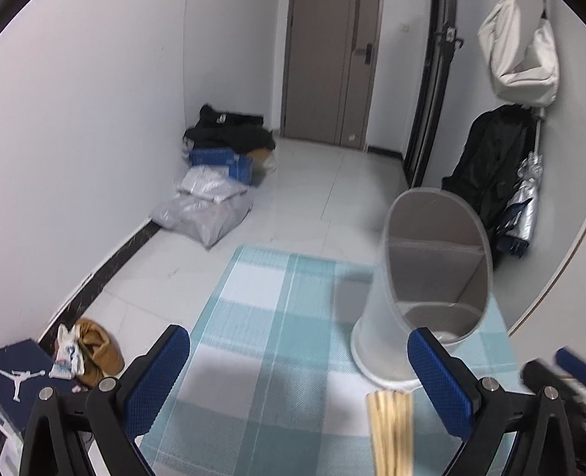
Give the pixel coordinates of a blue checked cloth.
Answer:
[264, 348]

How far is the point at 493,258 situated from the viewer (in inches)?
18.56

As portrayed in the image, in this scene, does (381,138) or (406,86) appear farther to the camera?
(381,138)

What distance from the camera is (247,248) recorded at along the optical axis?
409mm

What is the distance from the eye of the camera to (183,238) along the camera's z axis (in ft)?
3.655

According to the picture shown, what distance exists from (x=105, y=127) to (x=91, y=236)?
0.411m

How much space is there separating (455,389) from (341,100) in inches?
102.08

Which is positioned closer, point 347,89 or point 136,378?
point 136,378

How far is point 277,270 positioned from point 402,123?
2389 mm

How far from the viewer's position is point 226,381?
0.757ft

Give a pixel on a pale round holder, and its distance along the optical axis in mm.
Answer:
(422, 281), 214 mm

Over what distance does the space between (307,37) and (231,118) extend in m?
1.514

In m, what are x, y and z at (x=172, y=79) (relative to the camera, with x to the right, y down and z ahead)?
(-0.569, -0.768, 0.966)

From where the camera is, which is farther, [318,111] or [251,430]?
[318,111]

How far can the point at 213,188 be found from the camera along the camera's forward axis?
1182mm

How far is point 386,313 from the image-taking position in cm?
18.1

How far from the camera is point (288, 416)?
0.206 m

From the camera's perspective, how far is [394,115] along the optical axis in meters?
2.143

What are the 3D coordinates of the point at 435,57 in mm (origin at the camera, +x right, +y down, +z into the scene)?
(1105, -1454, 1432)
